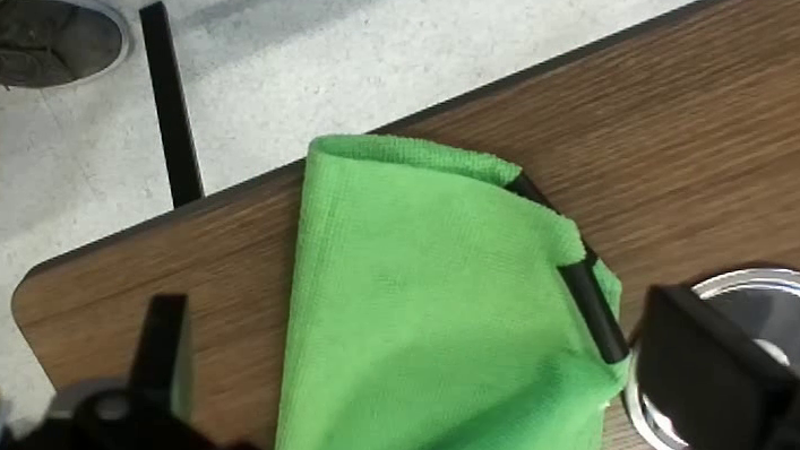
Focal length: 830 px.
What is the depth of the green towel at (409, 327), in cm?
35.7
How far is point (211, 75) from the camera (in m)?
1.02
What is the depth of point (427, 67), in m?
1.01
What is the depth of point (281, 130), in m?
1.04
